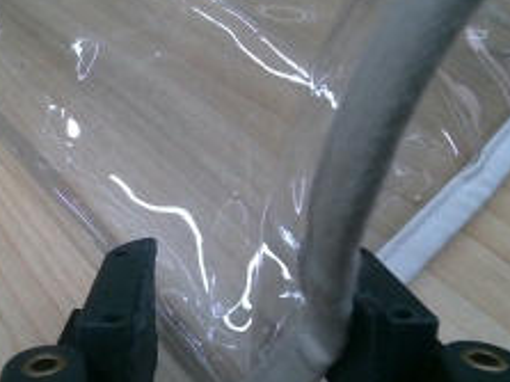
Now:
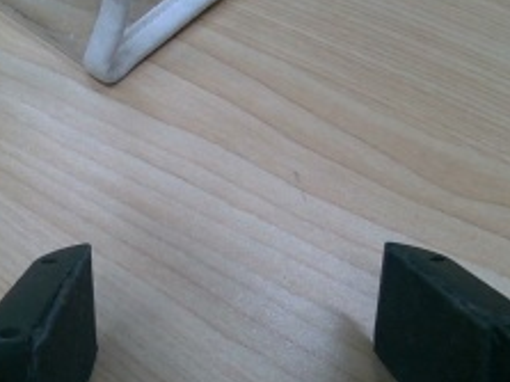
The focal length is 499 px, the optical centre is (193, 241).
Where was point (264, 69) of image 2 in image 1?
out of view
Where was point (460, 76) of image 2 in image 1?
out of view
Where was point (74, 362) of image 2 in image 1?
on the gripper
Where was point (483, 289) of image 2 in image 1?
on the gripper
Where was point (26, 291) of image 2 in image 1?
on the gripper
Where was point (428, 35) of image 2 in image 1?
out of view
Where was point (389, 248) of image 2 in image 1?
on the gripper
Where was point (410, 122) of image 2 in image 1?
out of view
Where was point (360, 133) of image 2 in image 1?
out of view
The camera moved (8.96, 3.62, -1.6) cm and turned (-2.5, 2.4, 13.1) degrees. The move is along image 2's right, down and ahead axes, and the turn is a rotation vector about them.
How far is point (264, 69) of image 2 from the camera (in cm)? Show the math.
Same point in image 1: out of view, so can't triangulate
Depth by eye ≈ 15.3 cm
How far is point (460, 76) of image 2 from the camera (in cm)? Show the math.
Same point in image 1: out of view, so can't triangulate
Depth by eye ≈ 15.4 cm
